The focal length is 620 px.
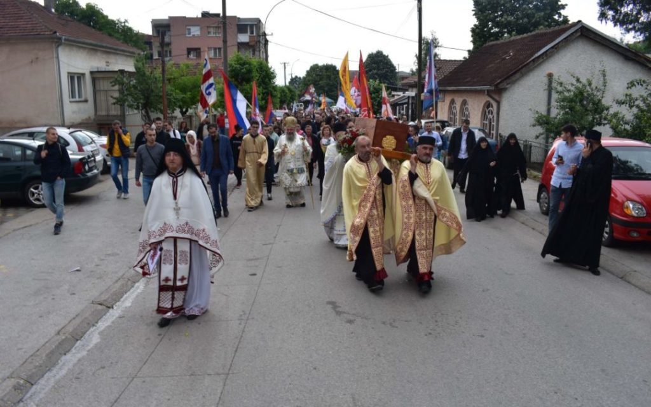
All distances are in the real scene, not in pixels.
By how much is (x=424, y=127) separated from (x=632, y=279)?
11.2 meters

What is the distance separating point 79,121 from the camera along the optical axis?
29203 mm

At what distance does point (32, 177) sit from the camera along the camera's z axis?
44.6 feet

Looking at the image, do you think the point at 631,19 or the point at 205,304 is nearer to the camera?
the point at 205,304

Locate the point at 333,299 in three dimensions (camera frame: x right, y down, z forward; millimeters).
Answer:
(90, 1086, 6992)

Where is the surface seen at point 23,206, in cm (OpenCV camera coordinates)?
(-683, 6, 1403)

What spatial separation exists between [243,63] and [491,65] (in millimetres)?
17144

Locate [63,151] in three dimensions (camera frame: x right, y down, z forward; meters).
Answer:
(-4.49, -0.90, 10.62)

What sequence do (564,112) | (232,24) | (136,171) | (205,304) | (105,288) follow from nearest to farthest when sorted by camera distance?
1. (205,304)
2. (105,288)
3. (136,171)
4. (564,112)
5. (232,24)

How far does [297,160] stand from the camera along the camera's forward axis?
13.6 m

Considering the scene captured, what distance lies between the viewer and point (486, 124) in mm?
28938

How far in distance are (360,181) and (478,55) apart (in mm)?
29064

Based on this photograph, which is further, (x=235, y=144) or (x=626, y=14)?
(x=626, y=14)

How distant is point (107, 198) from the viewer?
14.9 metres

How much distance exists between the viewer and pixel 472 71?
31766mm

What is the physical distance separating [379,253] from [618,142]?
6.17 m

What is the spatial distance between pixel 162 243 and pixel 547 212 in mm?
8925

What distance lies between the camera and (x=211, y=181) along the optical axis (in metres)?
12.4

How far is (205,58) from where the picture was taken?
667 inches

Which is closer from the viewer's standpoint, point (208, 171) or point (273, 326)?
point (273, 326)

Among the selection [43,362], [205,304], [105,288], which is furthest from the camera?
[105,288]

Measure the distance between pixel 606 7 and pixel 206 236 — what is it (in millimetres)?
29149

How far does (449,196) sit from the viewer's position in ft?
23.6
